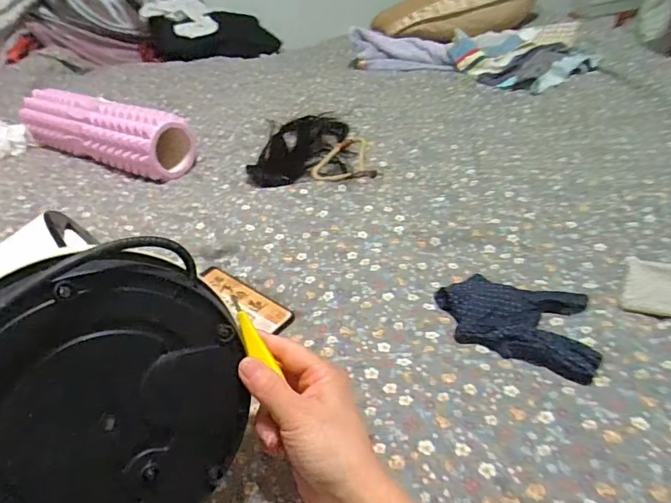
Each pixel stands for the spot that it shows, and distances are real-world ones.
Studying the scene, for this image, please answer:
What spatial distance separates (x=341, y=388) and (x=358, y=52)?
45.44 inches

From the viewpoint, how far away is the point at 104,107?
0.946 meters

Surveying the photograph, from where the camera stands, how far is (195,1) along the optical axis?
82.48 inches

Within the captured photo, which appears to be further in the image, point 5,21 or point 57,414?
point 5,21

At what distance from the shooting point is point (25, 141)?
1050 mm

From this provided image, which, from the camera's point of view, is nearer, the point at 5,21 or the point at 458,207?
the point at 458,207

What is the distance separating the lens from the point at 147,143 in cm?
85.6

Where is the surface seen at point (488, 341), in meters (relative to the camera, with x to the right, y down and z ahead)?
(0.152, 0.089, 0.464)

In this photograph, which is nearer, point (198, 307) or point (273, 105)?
point (198, 307)

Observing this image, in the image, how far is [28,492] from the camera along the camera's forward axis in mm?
267

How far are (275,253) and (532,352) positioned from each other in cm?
33.4

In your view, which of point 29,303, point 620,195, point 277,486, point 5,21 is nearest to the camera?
point 29,303

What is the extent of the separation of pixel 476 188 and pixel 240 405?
1.640 feet

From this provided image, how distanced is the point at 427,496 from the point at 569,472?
0.112 metres

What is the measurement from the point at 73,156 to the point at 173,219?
0.447 m

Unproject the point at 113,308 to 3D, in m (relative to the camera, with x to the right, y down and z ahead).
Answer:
(-0.135, 0.035, 0.286)

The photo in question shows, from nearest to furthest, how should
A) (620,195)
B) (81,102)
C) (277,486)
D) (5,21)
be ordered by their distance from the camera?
(277,486) → (620,195) → (81,102) → (5,21)

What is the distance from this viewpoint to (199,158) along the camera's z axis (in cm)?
96.7

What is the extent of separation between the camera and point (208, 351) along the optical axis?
1.053ft

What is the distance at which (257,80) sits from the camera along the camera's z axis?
1.317 meters

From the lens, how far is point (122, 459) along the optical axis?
296 millimetres

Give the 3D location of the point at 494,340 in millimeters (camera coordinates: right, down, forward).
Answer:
(156, 87, 463)

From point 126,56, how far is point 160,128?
5.178ft
